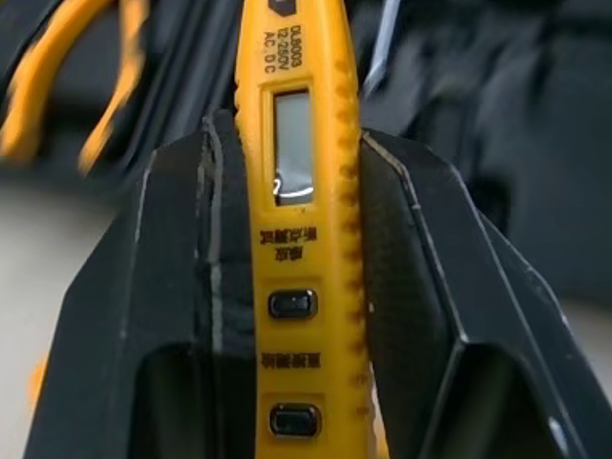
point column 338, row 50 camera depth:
8.9 cm
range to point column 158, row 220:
6.5 cm
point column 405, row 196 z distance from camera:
7.0 cm
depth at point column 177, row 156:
7.5 cm
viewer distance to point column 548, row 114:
19.9 cm
